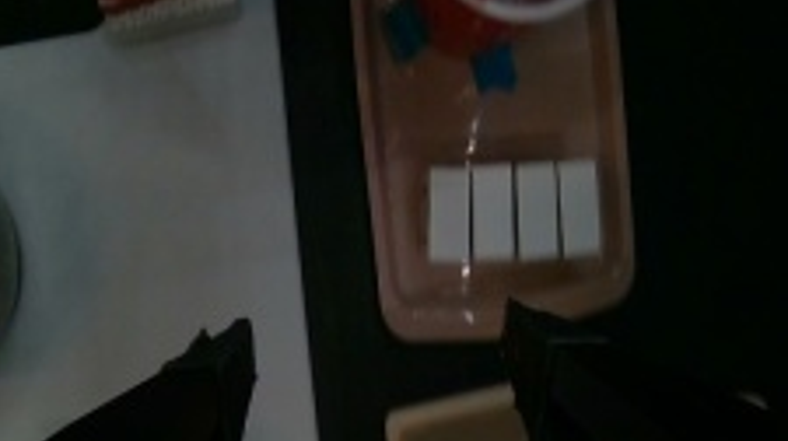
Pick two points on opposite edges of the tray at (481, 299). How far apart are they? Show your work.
Actual size ~ 16.6 cm
Edge pixels: (358, 92), (619, 70)
Size in the image = sqrt((619 - 358)**2 + (92 - 70)**2) = 262 px
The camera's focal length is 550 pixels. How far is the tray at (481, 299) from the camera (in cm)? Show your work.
Depth = focal length * actual size / size in the image = 550 * 16.6 / 262 = 34.8 cm
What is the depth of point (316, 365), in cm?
33.9
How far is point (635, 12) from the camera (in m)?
0.350
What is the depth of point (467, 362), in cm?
34.2
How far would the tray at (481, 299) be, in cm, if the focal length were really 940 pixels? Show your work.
Depth = focal length * actual size / size in the image = 940 * 16.6 / 262 = 59.6 cm
